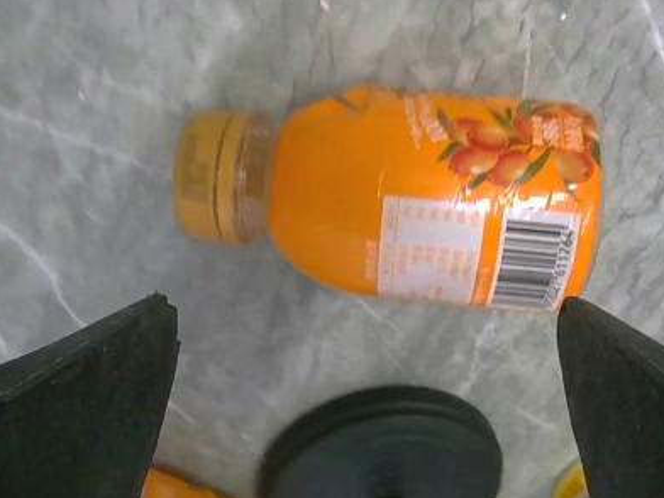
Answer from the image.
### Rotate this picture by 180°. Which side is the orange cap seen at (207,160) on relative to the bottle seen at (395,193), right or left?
right

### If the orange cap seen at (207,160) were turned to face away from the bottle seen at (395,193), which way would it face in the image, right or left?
left

